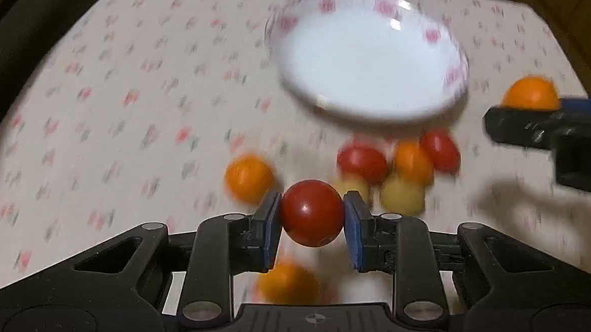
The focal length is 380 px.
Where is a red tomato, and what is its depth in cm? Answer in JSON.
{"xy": [312, 213], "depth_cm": 13.8}
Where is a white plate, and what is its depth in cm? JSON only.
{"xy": [369, 61], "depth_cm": 35.9}
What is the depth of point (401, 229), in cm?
10.0
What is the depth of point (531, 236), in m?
0.250
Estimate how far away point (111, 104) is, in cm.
28.9
